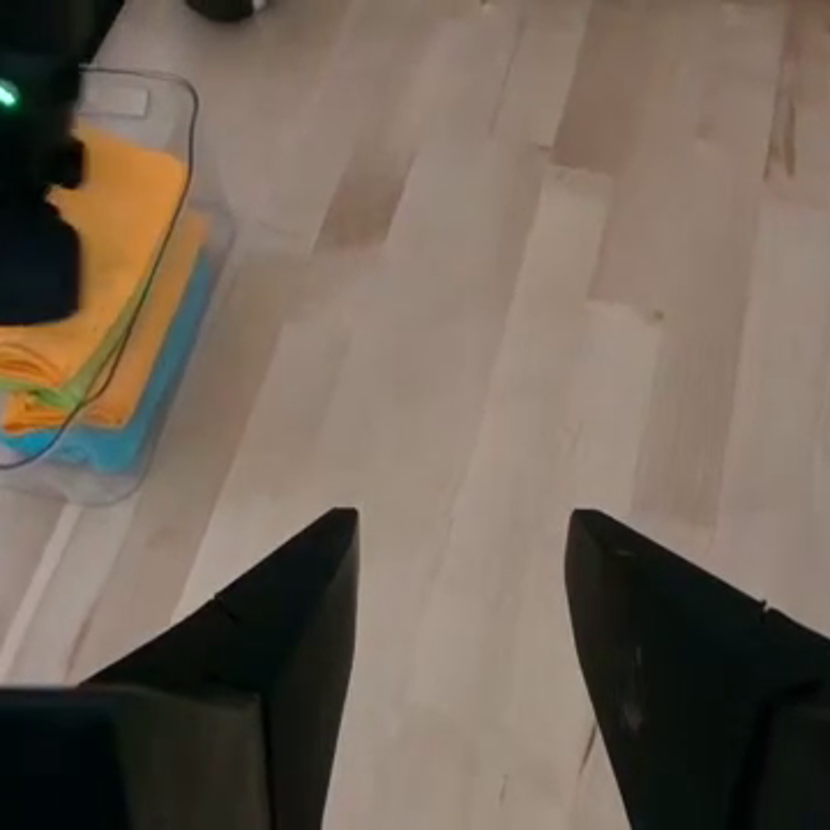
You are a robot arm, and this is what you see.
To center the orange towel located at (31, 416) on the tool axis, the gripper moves 22.0 cm to the left and 8.5 cm down.
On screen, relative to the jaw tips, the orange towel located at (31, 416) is higher.
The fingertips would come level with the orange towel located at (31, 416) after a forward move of 30.1 cm.
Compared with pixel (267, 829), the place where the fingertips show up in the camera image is higher.
